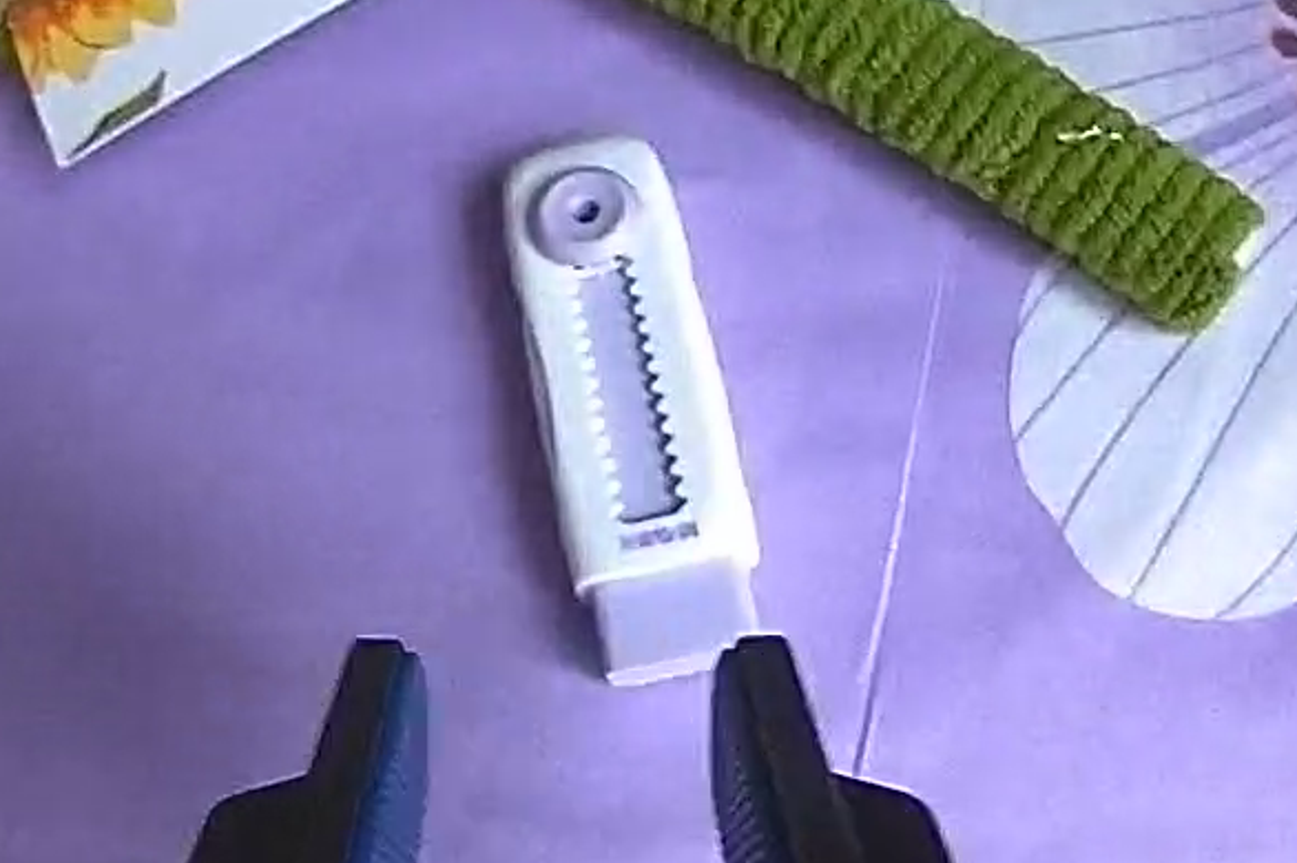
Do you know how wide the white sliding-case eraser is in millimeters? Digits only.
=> 24
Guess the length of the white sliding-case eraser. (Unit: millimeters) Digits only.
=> 75
